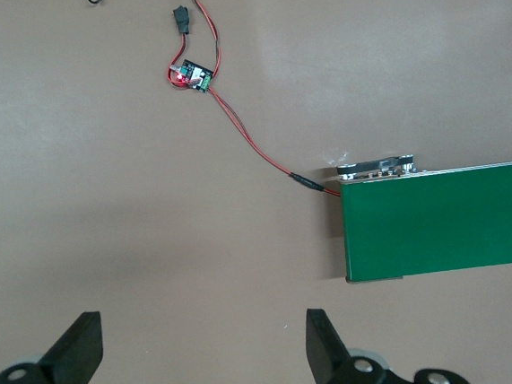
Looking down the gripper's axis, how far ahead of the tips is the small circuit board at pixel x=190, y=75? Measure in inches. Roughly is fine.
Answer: 15 in
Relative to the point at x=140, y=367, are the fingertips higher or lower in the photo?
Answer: higher
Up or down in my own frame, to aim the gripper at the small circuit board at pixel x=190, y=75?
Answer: up
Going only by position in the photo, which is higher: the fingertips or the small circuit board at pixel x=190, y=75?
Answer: the small circuit board at pixel x=190, y=75
